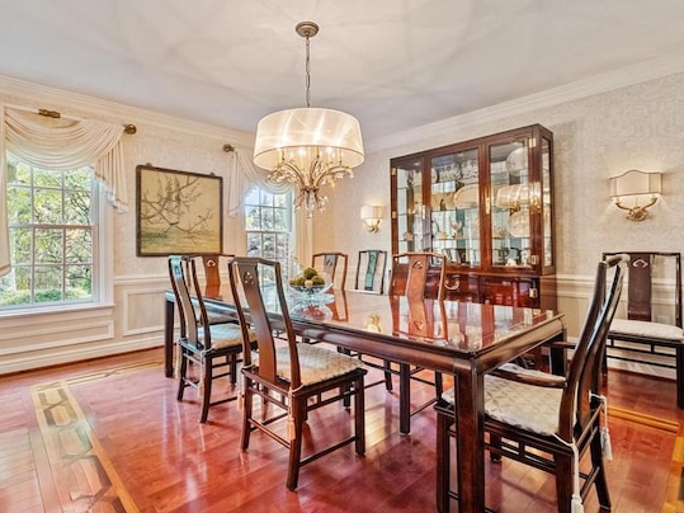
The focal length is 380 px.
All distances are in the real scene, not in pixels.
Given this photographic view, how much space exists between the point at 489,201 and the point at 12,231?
14.4 feet

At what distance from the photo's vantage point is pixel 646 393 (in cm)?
287

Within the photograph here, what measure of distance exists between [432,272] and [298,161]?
2.05 metres

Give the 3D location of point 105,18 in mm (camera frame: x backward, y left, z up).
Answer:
(-2342, 1482, 1493)

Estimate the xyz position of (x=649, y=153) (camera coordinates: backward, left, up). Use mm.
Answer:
(-3149, -2476, 837)

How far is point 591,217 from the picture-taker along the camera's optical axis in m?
3.43

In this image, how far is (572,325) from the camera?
3.62 m

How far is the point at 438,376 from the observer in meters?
2.38

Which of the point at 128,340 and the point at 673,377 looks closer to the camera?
the point at 673,377

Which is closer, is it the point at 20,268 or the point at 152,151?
the point at 20,268

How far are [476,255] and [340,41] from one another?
231 centimetres

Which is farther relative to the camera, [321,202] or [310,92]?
[310,92]

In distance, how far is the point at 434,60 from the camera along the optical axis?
2950 millimetres

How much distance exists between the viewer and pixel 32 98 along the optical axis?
332 cm

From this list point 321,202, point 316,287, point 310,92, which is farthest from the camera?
point 310,92

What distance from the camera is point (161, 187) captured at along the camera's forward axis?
13.4 ft

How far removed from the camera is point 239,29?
2477 millimetres

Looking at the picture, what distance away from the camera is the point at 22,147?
3.21 metres

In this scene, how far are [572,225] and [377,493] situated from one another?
9.79 ft

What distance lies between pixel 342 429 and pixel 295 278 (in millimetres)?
966

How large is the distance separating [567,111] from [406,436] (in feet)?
10.5

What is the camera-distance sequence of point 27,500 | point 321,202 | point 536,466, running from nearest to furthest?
point 536,466 < point 27,500 < point 321,202

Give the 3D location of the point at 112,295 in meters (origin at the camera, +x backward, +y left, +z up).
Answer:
(-3.79, 2.32, -0.39)
